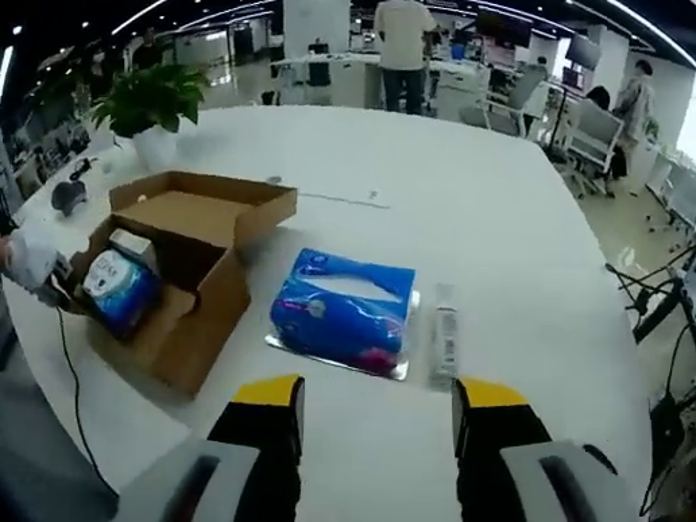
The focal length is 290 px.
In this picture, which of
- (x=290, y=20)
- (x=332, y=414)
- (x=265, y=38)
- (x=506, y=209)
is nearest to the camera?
(x=332, y=414)

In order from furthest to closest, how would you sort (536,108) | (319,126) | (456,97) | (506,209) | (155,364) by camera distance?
1. (536,108)
2. (456,97)
3. (319,126)
4. (506,209)
5. (155,364)

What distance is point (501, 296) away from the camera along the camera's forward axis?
1.142 feet

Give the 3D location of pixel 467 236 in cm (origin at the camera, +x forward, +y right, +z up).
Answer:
(43.5, 19.4, 3.9)

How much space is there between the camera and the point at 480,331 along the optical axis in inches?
12.31

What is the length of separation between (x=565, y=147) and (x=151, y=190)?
2886 millimetres

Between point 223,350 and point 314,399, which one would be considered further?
point 223,350

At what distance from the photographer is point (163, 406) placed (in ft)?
0.788

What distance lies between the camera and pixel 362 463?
215mm

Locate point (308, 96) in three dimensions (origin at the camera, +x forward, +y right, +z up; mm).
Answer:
(3761, -643, 2475)

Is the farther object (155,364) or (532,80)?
(532,80)

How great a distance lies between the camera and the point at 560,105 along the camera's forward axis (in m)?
2.260

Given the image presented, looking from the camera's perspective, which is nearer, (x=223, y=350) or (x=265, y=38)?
(x=223, y=350)

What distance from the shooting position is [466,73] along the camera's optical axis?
7.354ft

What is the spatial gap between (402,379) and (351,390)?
5.4 centimetres

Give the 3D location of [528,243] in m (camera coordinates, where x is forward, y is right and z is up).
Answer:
(0.424, 0.312, 0.029)

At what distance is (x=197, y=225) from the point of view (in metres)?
0.333

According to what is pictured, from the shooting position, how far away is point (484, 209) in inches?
19.29

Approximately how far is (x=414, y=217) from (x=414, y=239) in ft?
0.184

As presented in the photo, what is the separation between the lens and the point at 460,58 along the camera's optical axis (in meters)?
3.787

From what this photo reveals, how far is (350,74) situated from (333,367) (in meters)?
3.219

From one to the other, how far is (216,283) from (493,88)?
3.473 meters

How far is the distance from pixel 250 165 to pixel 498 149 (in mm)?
699
